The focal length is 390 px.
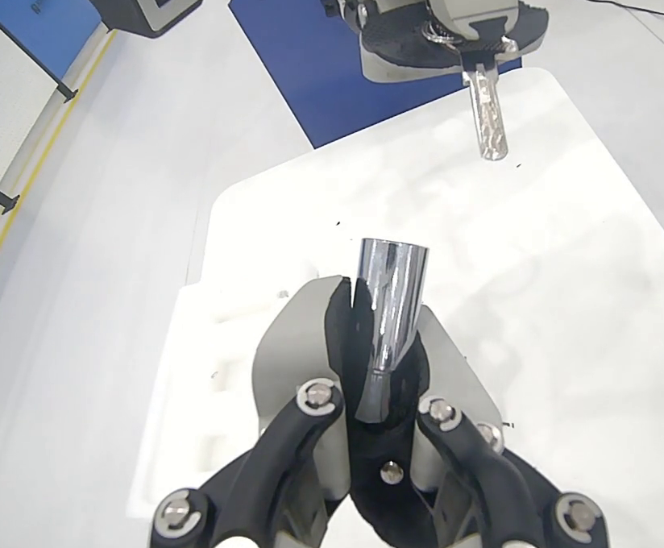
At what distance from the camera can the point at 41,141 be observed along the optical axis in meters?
3.586

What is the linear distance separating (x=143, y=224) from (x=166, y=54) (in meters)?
2.054

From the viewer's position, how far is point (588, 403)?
303mm

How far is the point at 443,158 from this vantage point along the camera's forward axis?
1.808 ft

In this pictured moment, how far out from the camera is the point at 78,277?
6.833 ft

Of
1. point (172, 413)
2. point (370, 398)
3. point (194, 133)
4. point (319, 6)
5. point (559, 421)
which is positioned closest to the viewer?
point (370, 398)

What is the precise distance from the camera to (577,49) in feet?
4.755

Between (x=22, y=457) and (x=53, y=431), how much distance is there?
0.588ft

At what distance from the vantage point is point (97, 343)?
172.1cm

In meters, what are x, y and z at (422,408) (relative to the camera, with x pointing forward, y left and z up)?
(0.082, -0.020, -0.030)

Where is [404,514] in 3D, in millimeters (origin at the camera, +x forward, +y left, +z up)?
(97, -19, -65)

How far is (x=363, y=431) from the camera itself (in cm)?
10.2

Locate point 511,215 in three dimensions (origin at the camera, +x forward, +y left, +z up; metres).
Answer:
(0.449, -0.215, 0.071)

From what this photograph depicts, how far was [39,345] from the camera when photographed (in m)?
1.918

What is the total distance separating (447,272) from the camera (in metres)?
0.444

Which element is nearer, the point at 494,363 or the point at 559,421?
the point at 559,421

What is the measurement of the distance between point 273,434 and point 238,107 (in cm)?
247.9

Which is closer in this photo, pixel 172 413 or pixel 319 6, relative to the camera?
pixel 172 413

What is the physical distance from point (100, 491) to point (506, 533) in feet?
5.356

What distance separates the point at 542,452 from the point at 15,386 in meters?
2.279

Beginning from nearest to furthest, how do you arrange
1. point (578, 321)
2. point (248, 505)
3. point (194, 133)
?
point (248, 505) → point (578, 321) → point (194, 133)

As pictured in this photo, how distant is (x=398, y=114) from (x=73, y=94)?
170.32 inches

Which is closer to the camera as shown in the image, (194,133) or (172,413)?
(172,413)
